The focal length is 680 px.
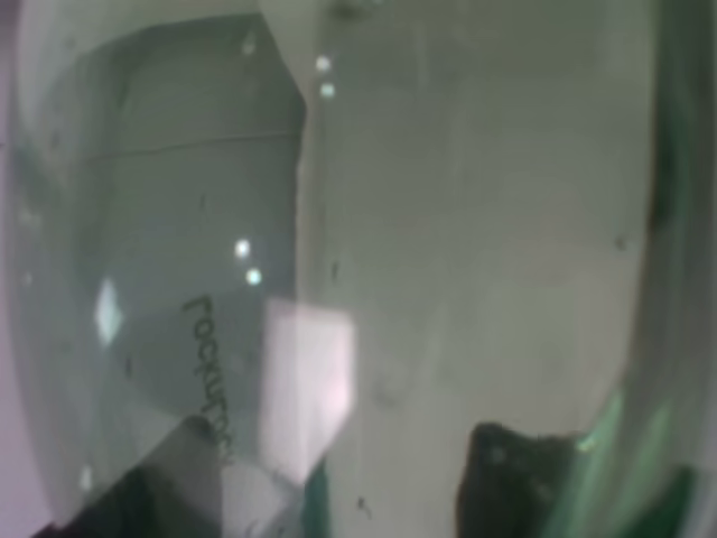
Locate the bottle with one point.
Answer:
(447, 225)

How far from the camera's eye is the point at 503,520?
8.5 cm
